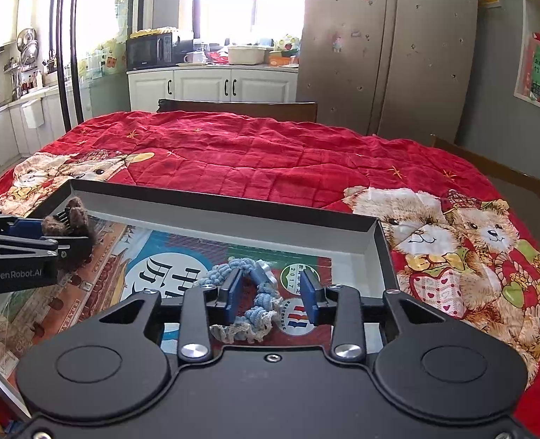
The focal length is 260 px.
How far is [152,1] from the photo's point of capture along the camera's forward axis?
1500 mm

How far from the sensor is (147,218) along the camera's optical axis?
0.226 metres

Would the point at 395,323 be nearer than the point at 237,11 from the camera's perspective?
Yes

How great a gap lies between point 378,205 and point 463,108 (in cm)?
128.0

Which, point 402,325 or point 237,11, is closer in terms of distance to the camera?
point 402,325

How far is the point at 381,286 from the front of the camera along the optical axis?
0.167 m

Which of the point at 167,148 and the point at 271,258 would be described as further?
the point at 167,148

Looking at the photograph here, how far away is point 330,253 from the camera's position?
0.688 ft

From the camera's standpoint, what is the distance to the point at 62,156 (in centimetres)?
36.3

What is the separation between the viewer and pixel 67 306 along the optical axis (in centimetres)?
14.7

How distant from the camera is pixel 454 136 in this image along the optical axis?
3.609 feet

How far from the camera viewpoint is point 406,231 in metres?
0.250

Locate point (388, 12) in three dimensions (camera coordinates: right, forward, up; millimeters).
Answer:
(554, 837, 962)

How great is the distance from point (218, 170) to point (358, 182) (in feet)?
0.601

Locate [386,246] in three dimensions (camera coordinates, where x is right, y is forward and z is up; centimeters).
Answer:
(8.3, 17.3, -2.0)

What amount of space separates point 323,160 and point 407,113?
3.426 ft

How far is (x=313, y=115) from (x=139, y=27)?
2.106m

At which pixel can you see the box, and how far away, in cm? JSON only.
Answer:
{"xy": [221, 204], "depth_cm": 21.7}
